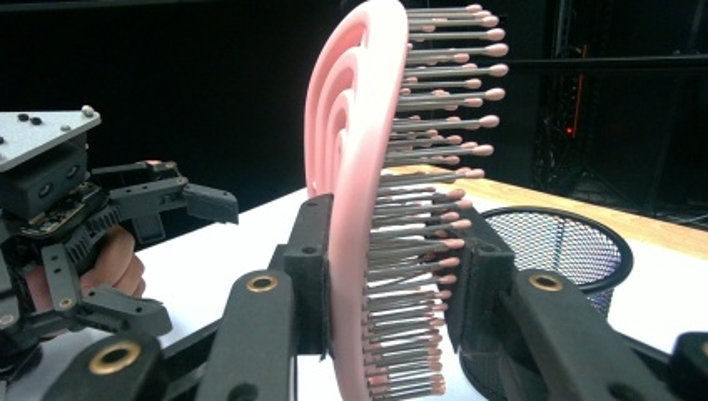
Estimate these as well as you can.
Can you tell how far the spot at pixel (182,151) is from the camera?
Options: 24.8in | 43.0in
43.0in
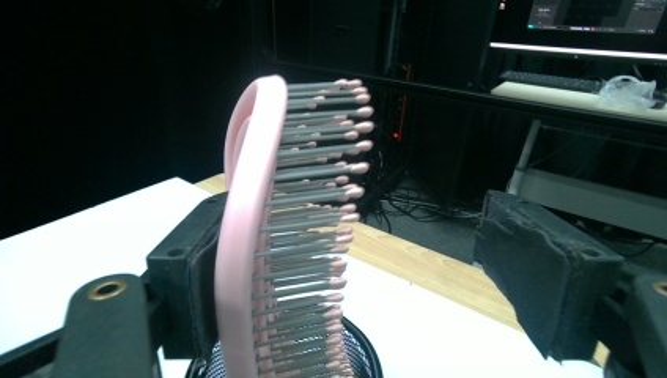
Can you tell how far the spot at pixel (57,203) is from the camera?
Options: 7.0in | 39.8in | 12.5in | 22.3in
39.8in
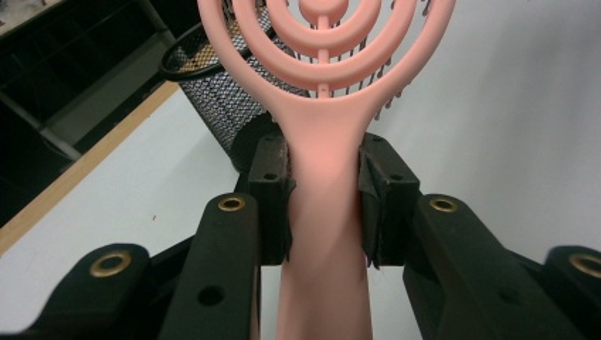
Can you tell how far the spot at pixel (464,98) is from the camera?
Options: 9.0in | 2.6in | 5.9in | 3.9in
9.0in
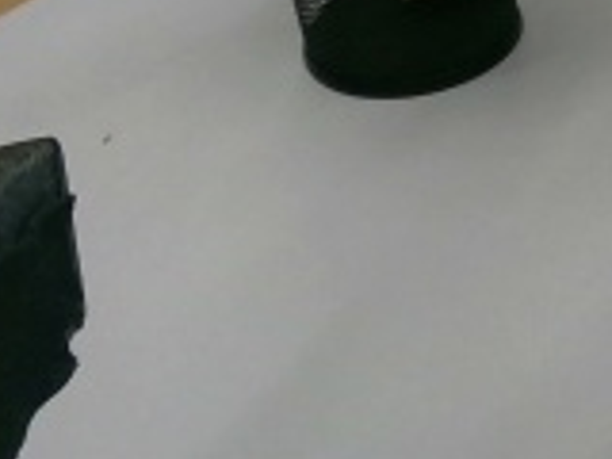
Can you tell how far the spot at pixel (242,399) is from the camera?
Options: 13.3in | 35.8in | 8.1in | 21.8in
8.1in
